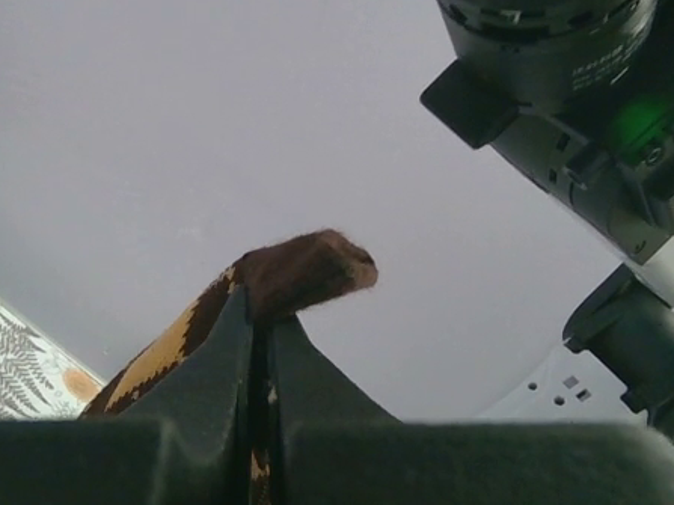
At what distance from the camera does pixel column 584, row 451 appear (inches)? Approximately 1.4 in.
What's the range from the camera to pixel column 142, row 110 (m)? Approximately 0.633 m.
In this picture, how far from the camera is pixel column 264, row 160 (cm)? Approximately 66.4 cm.
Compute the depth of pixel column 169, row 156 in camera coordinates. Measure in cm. Approximately 65.0 cm.
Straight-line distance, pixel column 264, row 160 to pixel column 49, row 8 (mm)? Approximately 259 mm.
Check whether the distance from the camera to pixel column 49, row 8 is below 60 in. Yes.
